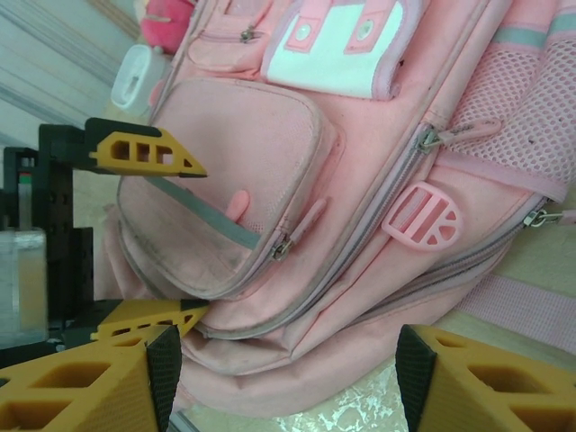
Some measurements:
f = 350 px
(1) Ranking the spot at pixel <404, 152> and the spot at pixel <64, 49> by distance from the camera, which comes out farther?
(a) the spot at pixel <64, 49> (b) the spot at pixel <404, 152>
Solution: (a)
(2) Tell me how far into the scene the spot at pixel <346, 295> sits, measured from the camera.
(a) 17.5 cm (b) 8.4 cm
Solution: (a)
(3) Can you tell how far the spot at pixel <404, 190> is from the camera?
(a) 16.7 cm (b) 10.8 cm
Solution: (a)
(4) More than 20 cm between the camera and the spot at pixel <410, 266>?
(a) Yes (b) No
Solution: (b)
